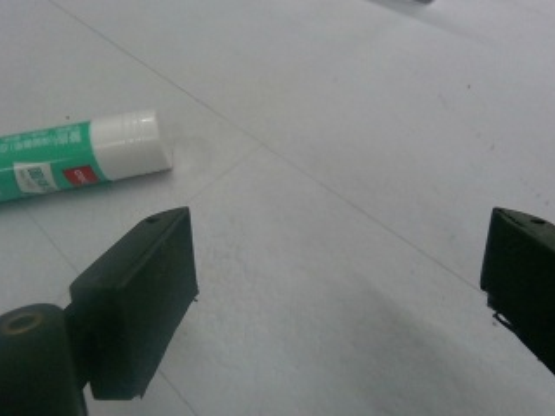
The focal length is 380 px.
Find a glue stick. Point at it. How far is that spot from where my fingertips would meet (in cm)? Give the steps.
Where the fingertips would meet: pixel (334, 229), depth ≈ 11.2 cm
Glue stick: pixel (49, 165), depth ≈ 14.4 cm
Ahead = object depth − fingertip depth = 14.4 − 11.2 = 3.2 cm
Right of the fingertips ≈ -10.7 cm
Down from the fingertips ≈ -2.3 cm
Total distance = √(ahead² + right² + down²) = √(3.2² + (-10.7)² + (-2.3)²) = 11.4 cm
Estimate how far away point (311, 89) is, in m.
0.203
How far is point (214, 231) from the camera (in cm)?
15.2
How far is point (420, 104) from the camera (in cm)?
19.7
